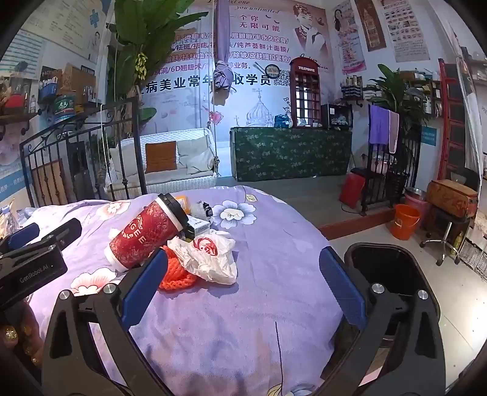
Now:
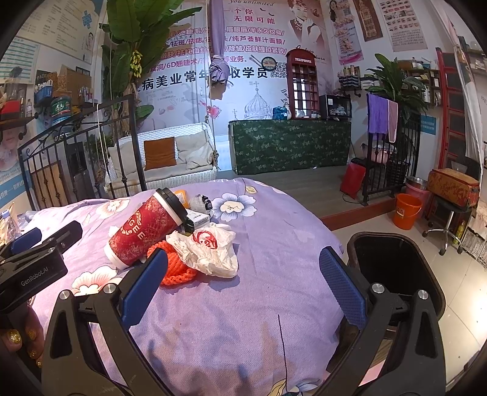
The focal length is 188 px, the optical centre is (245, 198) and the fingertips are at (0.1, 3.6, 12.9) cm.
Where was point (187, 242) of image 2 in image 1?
[188, 248]
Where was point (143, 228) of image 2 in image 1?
[144, 233]
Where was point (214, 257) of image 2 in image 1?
[214, 264]
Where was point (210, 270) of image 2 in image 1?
[210, 276]
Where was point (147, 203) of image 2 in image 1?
[148, 208]
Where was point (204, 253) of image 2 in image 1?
[204, 260]
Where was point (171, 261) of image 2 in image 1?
[172, 266]
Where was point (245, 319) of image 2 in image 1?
[244, 326]
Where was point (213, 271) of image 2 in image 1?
[213, 278]
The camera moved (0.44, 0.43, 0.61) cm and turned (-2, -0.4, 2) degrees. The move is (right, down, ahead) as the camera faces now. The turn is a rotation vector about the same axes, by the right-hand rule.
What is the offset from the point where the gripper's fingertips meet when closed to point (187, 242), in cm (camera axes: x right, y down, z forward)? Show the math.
In image 1: (188, 248)
Lens distortion: small
Without the rotation = (188, 248) rotated by (2, 0.4, -2) degrees = (192, 243)
Parallax in x = 192 - 187 = 5 px, too small to triangulate
Depth ≈ 27.6 cm
Right of the camera ≈ -8.8 cm
Down from the camera ≈ 6.8 cm
Offset = (right, down, depth) - fingertips = (-8.8, 6.8, 27.6) - (0.1, 3.6, 12.9) = (-8.9, 3.2, 14.7) cm
Between the fingers? no
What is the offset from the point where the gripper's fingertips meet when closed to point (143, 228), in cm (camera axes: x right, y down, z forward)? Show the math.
In image 1: (144, 233)
Lens distortion: too large to triangulate
Depth ≈ 29.9 cm
Right of the camera ≈ -18.2 cm
Down from the camera ≈ 5.5 cm
Offset = (right, down, depth) - fingertips = (-18.2, 5.5, 29.9) - (0.1, 3.6, 12.9) = (-18.3, 1.9, 17.0) cm
Between the fingers? no
